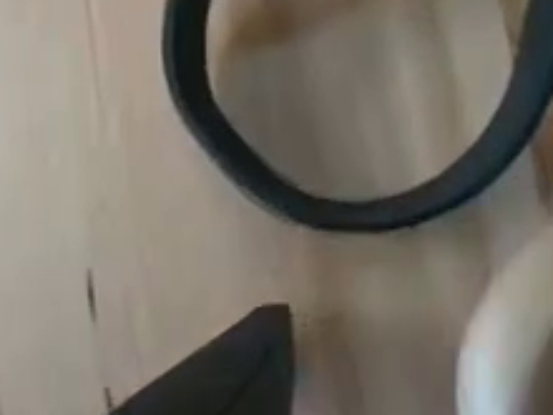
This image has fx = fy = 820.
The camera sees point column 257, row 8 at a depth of 118 mm.
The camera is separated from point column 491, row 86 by 113 mm.
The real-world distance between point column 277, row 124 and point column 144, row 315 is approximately 32 mm.
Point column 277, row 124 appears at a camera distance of 116 mm.
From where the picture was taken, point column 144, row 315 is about 114 mm away.
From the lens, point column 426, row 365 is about 110 mm away.
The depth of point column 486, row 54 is 114 mm.
